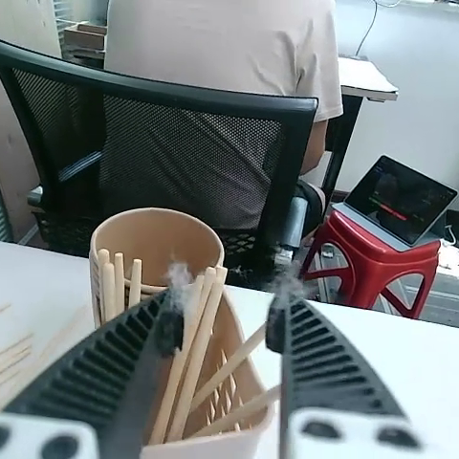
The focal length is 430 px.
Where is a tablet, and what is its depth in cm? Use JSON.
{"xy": [402, 200], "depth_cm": 116.7}
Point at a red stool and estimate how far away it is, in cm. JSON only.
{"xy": [363, 273], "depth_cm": 113.8}
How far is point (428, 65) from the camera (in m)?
1.641
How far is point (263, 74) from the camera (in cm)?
66.6
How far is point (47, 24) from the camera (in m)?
1.111
